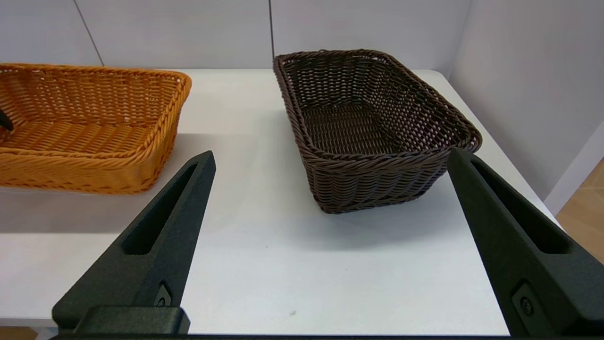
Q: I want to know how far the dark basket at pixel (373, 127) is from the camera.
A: The camera is 47.5 cm from the dark basket at pixel (373, 127).
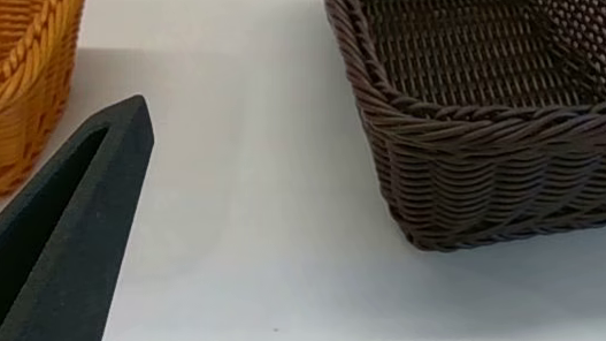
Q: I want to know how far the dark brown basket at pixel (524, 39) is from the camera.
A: The camera is 46.7 cm from the dark brown basket at pixel (524, 39).
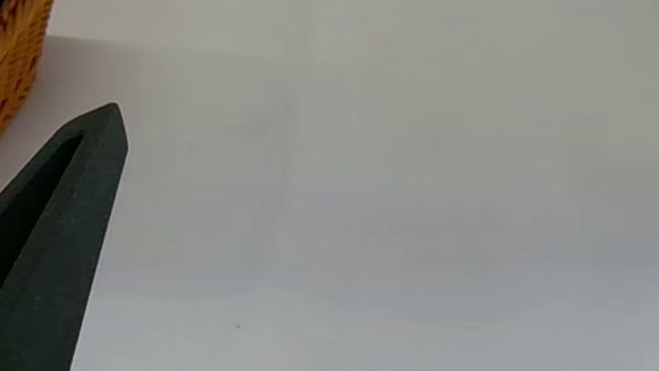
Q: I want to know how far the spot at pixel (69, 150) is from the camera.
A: The camera is 11.1 cm from the spot at pixel (69, 150).
